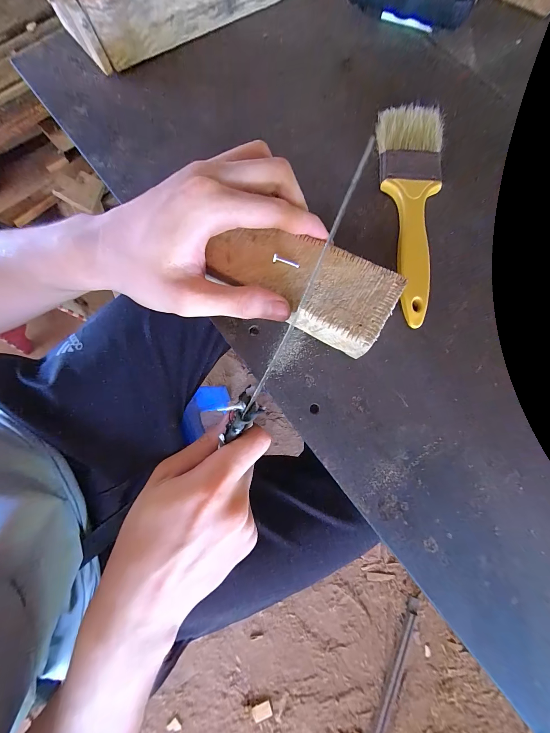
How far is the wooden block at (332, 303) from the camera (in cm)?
18.4
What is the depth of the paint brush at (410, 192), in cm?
20.6
